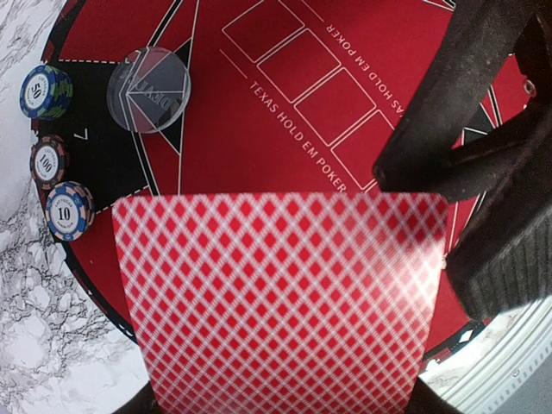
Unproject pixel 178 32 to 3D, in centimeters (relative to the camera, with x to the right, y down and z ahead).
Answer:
(-7.1, -12.6, 16.8)

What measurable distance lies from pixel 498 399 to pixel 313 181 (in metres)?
0.371

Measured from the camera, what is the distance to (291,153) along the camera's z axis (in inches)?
7.33

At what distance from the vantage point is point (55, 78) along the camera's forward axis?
0.482ft

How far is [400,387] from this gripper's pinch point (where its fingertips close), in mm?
47

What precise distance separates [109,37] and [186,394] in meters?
0.230

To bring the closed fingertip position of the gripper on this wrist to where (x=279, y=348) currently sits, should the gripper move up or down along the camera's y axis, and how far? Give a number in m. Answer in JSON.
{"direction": "up", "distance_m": 0.026}

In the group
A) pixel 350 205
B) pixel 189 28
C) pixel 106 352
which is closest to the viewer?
pixel 350 205

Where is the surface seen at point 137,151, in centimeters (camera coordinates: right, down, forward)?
(-9.9, -4.2, 18.2)

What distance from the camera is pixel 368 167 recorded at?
190 millimetres

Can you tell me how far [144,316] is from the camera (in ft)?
0.173

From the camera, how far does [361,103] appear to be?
7.16 inches

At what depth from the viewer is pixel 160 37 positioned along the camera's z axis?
16.8 centimetres

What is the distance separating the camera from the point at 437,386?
23.3 cm

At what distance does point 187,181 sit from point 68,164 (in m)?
0.099

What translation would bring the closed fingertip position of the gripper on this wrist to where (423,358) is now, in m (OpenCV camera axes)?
(0.129, 0.079, 0.128)

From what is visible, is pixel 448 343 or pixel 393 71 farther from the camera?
pixel 448 343

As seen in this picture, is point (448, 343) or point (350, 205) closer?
point (350, 205)

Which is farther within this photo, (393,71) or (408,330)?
(393,71)

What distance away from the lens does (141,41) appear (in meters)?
0.167

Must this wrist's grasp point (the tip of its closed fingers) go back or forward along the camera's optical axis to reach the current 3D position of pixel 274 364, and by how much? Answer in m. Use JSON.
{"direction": "back", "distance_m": 0.038}

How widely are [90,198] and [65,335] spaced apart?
0.144 m

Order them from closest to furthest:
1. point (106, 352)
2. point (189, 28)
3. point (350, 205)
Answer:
point (350, 205) < point (189, 28) < point (106, 352)

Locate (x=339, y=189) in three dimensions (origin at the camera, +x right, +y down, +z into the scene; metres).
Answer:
(0.039, -0.016, 0.191)

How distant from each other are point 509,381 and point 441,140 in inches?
15.26

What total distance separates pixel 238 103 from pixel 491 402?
433 millimetres

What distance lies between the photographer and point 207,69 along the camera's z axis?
174 millimetres
